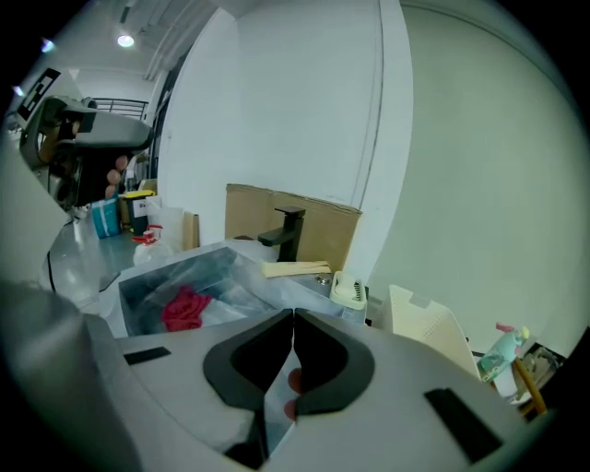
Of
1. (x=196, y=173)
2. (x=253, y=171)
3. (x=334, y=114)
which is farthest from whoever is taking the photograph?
(x=196, y=173)

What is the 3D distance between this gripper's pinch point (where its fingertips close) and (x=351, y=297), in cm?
24.3

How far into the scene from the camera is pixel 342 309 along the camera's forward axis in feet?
0.939

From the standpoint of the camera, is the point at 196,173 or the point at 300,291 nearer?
the point at 300,291

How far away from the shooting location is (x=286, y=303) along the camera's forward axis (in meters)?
0.375

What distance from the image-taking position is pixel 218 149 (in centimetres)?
64.3

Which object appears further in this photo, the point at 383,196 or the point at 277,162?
the point at 277,162

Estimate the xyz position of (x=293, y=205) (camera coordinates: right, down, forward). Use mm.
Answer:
(-8, -114, 464)

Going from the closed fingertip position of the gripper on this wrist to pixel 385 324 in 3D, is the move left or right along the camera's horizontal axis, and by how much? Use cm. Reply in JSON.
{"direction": "right", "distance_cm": 22.2}

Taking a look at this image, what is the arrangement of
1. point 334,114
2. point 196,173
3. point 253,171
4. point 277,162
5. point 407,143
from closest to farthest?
point 407,143 → point 334,114 → point 277,162 → point 253,171 → point 196,173

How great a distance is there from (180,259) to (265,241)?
0.884ft

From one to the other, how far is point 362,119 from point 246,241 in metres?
0.586

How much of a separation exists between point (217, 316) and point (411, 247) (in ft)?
2.407

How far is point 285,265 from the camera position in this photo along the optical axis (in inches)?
14.63

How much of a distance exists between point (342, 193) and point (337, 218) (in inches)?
3.47

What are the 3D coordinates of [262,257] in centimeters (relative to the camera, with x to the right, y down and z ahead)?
(-10.7, 6.0, 42.9)

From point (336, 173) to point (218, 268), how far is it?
20.01 inches

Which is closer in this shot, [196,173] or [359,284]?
[359,284]

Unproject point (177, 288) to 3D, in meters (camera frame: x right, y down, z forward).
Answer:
(-0.346, 0.145, 0.320)

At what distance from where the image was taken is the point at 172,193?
1.072 meters

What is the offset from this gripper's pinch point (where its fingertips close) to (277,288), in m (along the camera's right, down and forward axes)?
(-0.044, 0.086, 0.269)

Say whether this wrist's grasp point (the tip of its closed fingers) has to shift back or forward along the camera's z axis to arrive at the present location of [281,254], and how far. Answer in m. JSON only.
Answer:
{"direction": "forward", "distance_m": 0.295}

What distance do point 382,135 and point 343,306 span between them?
460 mm

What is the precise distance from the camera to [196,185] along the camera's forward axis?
804mm

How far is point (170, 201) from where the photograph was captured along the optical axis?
114.6 centimetres

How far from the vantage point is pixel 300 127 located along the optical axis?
0.422 m

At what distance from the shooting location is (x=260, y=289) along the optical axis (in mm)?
417
